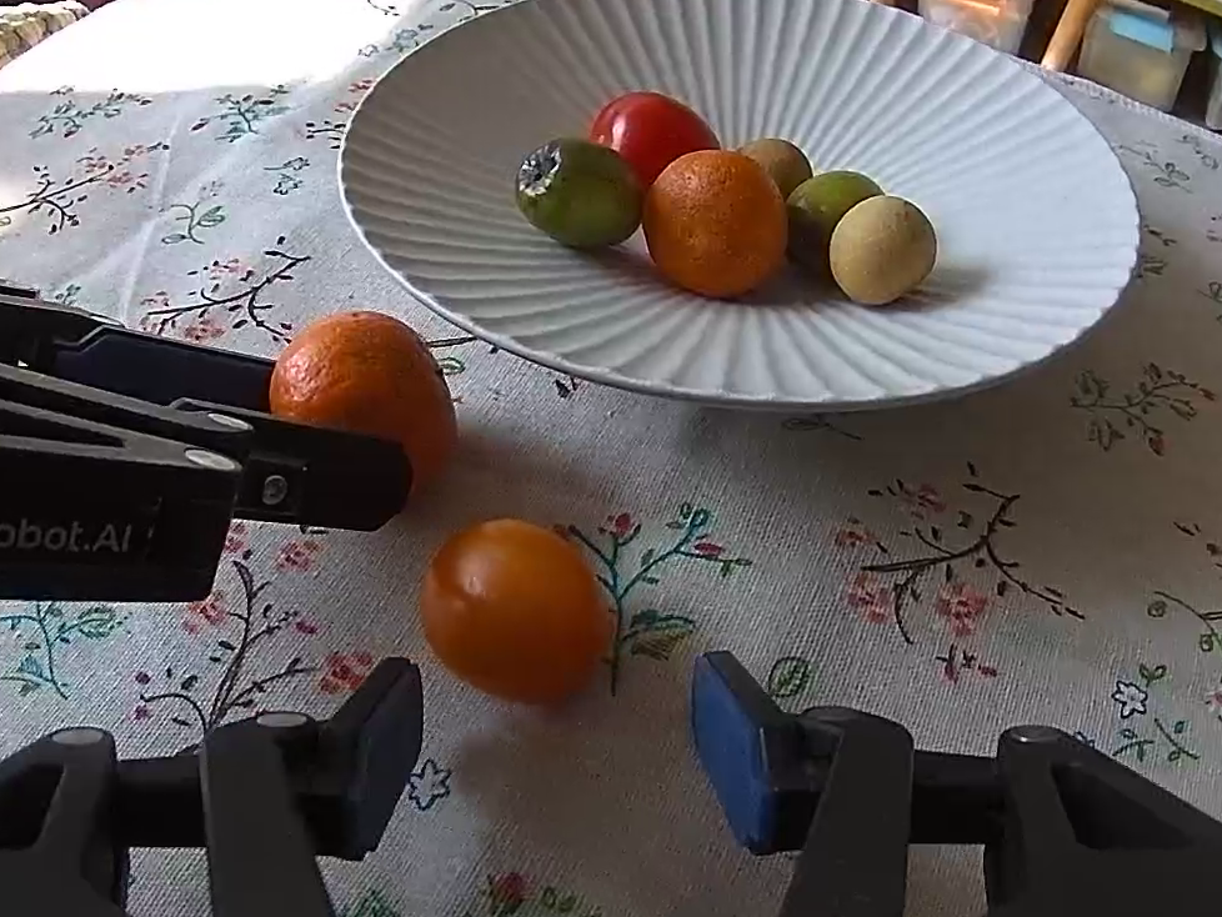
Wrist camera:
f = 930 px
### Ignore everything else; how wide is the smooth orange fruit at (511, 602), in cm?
~3.0 cm

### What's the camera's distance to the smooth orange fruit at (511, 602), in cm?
~13.8 cm

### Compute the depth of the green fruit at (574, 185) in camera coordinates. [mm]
~214 mm

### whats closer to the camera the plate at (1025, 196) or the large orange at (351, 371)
The large orange

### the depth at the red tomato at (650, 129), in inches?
~9.3 in

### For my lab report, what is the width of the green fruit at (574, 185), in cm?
~3.0 cm

